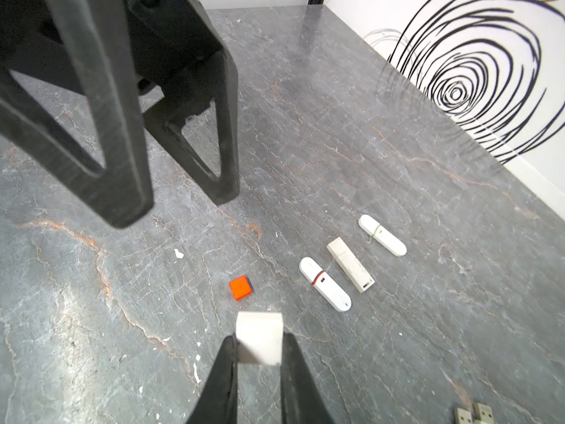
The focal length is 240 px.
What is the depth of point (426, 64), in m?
0.483
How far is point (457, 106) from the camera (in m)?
0.458
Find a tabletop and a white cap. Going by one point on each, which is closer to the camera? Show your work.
Tabletop: pixel (329, 128), depth ≈ 37.0 cm
White cap: pixel (259, 327), depth ≈ 8.9 cm
Compare the depths: 8.9 < 37.0
Answer: white cap
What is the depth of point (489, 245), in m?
0.302
